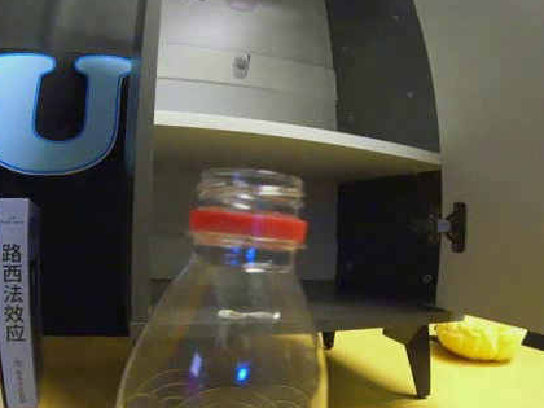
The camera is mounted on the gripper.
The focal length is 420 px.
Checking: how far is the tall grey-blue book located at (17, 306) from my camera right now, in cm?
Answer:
35.6
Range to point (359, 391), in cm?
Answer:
48.1
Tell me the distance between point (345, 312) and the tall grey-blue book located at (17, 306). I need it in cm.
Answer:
34.9
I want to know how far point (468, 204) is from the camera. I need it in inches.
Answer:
17.3
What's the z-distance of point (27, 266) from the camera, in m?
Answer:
0.363
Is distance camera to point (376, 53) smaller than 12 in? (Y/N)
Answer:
N
